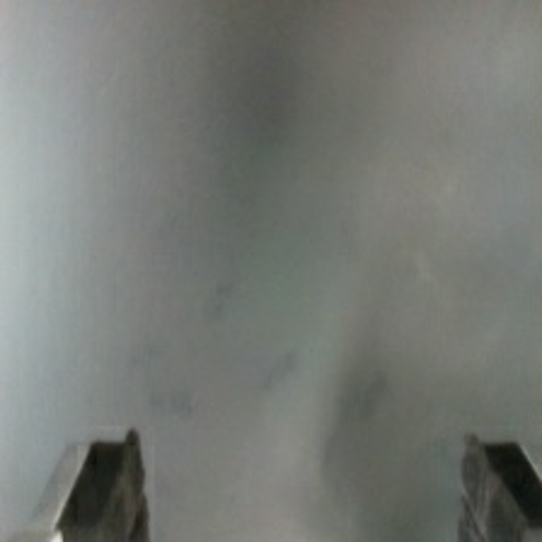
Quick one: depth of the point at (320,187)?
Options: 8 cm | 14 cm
14 cm
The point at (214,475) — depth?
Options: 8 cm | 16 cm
16 cm
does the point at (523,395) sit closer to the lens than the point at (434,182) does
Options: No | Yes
No
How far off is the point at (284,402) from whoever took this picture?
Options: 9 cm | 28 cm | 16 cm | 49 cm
16 cm
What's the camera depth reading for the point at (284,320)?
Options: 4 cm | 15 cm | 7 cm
15 cm
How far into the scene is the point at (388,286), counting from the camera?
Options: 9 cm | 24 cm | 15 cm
15 cm
